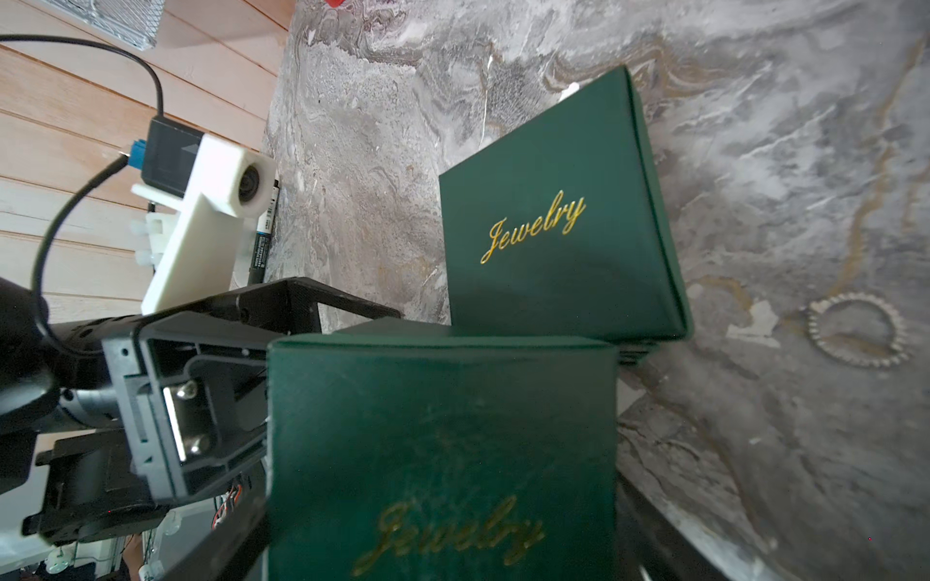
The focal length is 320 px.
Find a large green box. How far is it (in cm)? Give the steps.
Position in the image: (560, 186)
Endpoints: (446, 251), (661, 200)
Span in the image = sqrt((661 - 446)^2 + (251 - 200)^2) = 221 px
Physical span: about 8.5 cm
Distance = focal length * physical span / span in the image = 320 * 8.5 / 221 = 12.3 cm
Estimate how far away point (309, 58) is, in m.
0.398
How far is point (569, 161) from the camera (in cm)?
11.6
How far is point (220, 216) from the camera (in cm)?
16.2
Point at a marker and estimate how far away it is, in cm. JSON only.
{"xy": [263, 233], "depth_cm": 40.6}
